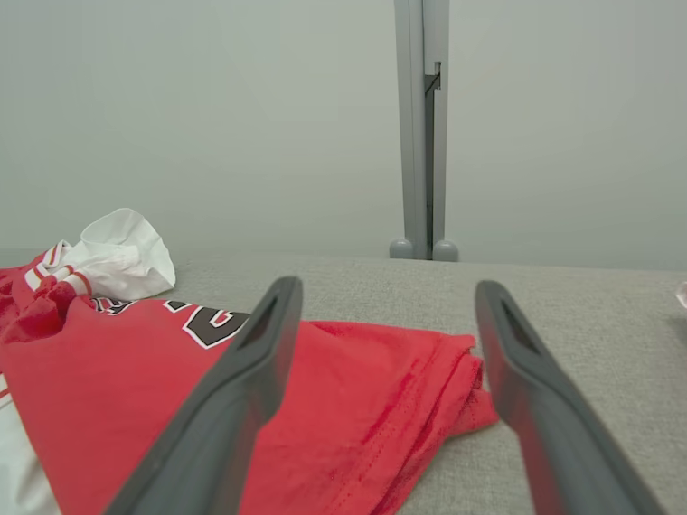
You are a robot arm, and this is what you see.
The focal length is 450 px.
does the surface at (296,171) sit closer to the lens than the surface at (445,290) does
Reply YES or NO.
NO

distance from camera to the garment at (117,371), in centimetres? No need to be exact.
22

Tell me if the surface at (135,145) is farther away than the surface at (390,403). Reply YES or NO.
YES

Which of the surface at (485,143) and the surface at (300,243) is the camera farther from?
surface at (300,243)

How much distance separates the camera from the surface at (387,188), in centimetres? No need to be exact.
66

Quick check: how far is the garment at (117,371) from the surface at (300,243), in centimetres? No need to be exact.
54

